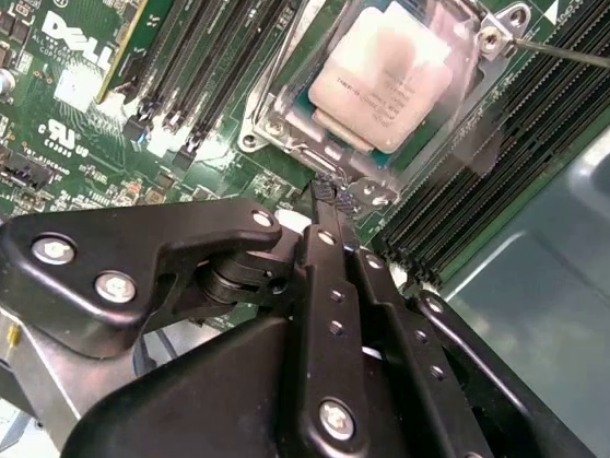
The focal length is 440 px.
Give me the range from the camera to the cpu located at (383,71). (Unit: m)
0.157
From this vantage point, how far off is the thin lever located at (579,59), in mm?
128
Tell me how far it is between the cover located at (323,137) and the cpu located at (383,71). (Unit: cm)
3.2
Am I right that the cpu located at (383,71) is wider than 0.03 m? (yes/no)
Yes.
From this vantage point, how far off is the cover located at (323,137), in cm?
17.1
